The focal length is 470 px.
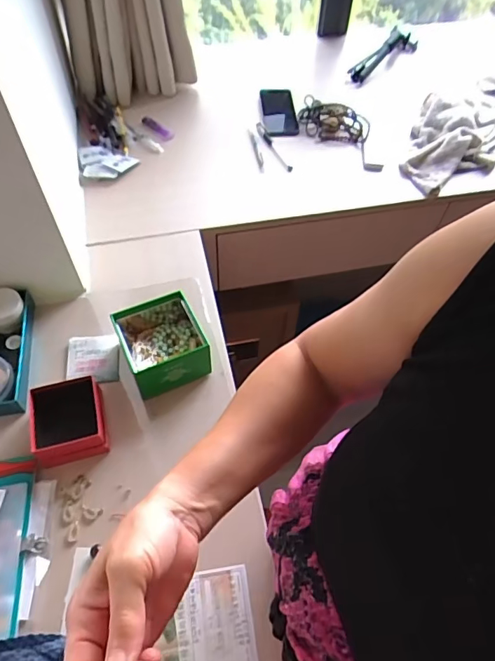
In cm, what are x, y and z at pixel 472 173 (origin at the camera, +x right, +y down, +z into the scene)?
(43.5, -30.3, 91.4)

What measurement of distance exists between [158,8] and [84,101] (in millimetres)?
239

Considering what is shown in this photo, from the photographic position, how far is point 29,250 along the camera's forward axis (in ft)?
2.133

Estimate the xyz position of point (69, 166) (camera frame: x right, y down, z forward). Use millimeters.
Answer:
(-388, -357, 1033)

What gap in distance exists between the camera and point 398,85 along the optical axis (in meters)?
1.213

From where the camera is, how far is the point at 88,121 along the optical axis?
0.963 meters

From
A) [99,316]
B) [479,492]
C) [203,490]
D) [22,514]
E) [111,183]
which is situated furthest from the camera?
[111,183]

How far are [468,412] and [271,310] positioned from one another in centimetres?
93.9

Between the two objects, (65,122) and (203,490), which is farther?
(65,122)

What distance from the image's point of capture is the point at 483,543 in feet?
0.724

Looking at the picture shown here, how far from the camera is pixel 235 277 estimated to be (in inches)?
37.34

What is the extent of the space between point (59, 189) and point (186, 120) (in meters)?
0.330

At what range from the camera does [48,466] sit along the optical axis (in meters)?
0.575

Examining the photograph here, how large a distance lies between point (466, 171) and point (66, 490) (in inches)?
34.70

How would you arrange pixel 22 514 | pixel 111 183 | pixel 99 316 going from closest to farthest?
pixel 22 514 < pixel 99 316 < pixel 111 183

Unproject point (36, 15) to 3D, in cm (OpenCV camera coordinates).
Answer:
(-37.6, -56.2, 84.5)

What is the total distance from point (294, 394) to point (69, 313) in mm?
473

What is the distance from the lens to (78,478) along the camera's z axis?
0.575 metres

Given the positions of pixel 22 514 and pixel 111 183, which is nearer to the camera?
pixel 22 514

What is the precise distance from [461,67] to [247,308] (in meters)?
0.901

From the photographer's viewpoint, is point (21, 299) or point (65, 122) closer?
point (21, 299)

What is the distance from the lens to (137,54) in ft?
3.376

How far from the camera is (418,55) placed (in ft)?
3.890
